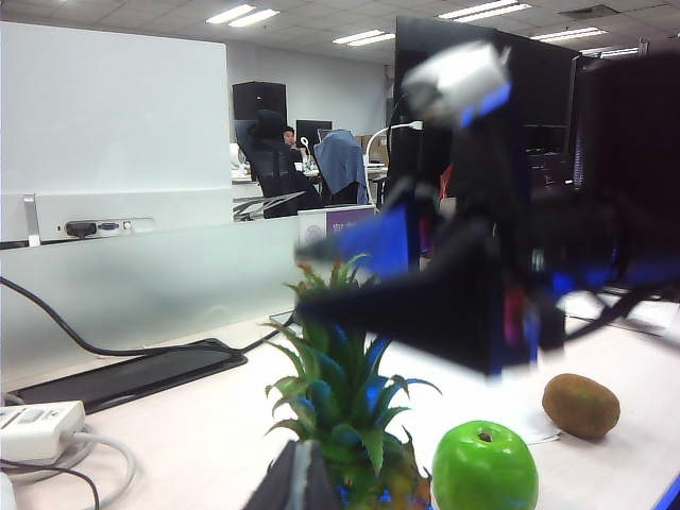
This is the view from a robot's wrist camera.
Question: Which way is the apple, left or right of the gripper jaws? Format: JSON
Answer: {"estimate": "right"}

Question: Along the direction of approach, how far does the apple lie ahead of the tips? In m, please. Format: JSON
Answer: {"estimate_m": 0.163}

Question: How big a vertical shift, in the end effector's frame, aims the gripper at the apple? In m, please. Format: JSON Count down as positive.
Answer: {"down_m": 0.216}

